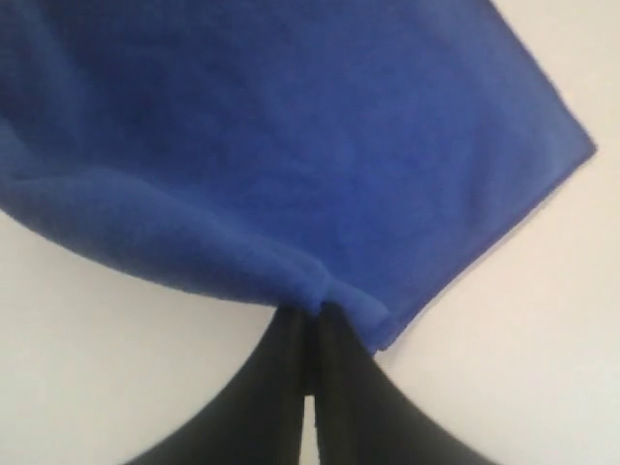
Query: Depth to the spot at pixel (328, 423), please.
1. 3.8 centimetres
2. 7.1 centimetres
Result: 2
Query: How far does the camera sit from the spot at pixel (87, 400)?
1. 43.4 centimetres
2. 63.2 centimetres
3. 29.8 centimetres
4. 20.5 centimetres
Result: 4
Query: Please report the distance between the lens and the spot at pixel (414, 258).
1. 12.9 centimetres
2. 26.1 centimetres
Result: 2
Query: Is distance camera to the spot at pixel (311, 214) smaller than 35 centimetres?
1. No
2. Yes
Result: 2
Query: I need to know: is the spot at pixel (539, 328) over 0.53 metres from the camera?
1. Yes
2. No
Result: 2
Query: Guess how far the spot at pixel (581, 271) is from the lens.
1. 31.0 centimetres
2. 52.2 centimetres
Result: 1
